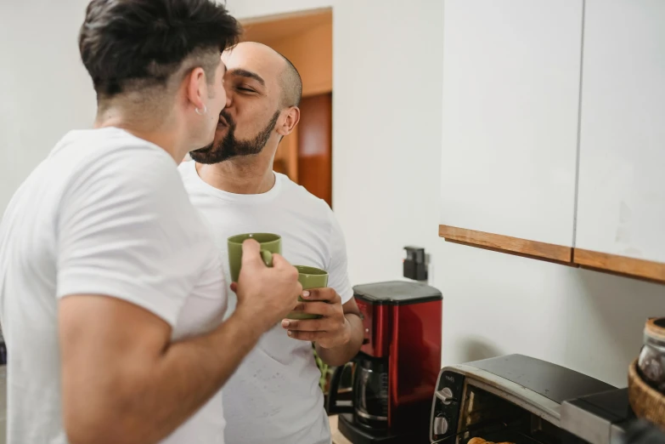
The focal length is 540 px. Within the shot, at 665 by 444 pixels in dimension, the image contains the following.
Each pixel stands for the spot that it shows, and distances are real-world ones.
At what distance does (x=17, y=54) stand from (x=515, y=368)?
2426mm

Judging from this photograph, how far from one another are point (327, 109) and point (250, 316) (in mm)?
3036

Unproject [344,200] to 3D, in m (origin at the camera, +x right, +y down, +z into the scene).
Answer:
(0.05, -0.08, 2.11)

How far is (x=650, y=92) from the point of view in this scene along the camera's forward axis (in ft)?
2.74

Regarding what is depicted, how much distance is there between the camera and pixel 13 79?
2.44 meters

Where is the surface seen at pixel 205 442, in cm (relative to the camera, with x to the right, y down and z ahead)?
(-19, 33, 80)

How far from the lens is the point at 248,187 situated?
1254 millimetres

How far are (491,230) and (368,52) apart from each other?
40.0 inches

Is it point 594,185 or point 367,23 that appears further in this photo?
point 367,23

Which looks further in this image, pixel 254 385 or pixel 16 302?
pixel 254 385

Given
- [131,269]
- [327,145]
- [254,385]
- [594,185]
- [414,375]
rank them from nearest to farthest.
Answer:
[131,269], [594,185], [254,385], [414,375], [327,145]

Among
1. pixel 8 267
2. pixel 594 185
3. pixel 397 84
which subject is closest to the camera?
pixel 8 267

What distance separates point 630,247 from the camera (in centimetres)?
87

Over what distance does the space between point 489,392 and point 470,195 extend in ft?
1.40

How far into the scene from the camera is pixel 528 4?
1042 mm

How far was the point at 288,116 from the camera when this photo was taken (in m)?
1.36

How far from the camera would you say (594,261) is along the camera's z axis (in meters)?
0.93

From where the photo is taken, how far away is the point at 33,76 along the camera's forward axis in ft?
8.04

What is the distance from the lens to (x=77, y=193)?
618mm

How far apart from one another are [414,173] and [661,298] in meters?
0.83

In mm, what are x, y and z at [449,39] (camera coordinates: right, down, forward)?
(266, -414, 1233)

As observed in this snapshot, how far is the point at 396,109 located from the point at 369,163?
233 millimetres

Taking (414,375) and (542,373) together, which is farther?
(414,375)
